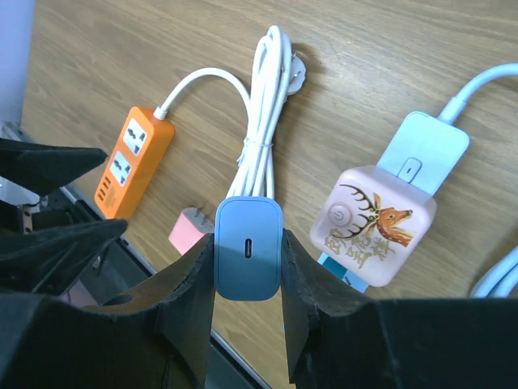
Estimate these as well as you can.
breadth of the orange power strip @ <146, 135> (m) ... 0.057
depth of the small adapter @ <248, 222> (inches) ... 5.2
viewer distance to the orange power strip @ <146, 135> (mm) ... 363
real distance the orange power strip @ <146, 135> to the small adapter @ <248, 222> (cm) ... 27.5
